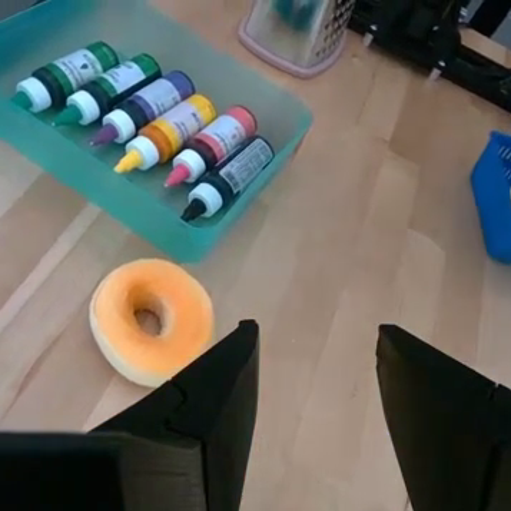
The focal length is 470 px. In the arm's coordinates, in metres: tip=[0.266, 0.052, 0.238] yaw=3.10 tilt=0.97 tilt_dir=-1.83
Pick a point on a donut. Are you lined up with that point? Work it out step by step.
Donut: at (151, 318)
Going straight down, the gripper lands at: (179, 490)
Error right in the image: about -0.037 m
Error up in the image: about 0.112 m
Image right, in the arm's axes = (cos(yaw), sin(yaw)) = (cos(3.10), sin(3.10)) = (-0.999, 0.042)
Image up, in the arm's axes = (-sin(yaw), cos(yaw)) = (-0.042, -0.999)
Move = error right * image right + error up * image up = -0.037 * (-0.999, 0.042) + 0.112 * (-0.042, -0.999) = (0.032, -0.113) m
New position = tip + move = (0.266, 0.052) + (0.032, -0.113) = (0.298, -0.061) m
Distance to move = sqrt(0.032^2 + (-0.113)^2) = 0.117 m
Lined up (within 0.02 m)? 0.117 >= 0.02, so no
